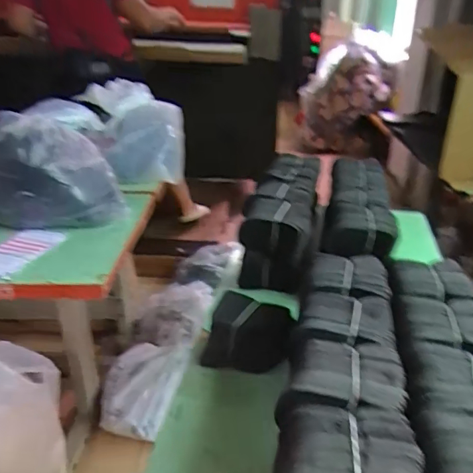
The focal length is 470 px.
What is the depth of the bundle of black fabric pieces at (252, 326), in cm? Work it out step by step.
Opposite edges: (208, 332), (291, 331)
True span ≈ 14.2 cm
Span in the image = sqrt((291 - 208)^2 + (332 - 331)^2) = 83 px
Distance = focal length * true span / span in the image = 470 * 14.2 / 83 = 80.4 cm
